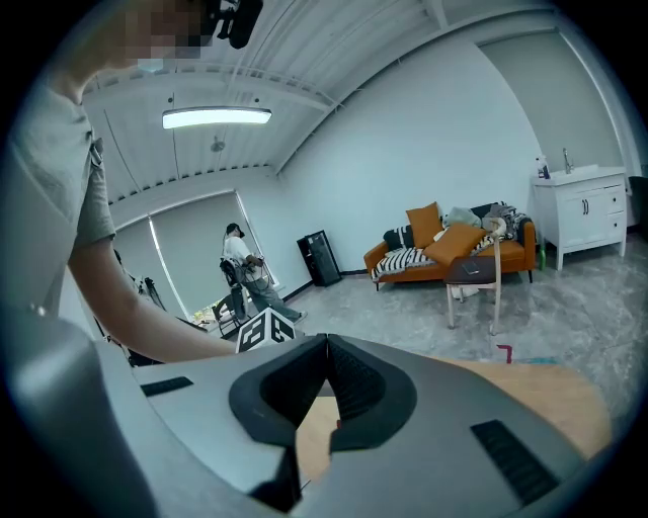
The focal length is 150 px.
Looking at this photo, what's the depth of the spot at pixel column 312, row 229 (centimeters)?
It's about 312.5 cm away.
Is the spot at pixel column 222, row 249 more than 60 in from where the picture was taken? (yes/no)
yes
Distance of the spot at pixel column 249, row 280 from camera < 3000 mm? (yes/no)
yes
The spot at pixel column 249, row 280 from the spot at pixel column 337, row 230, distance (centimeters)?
I'd say 168.3 cm.
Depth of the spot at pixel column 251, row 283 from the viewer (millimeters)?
Depth: 1802 mm.
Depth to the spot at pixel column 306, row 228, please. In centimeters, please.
Depth: 322.6 cm.
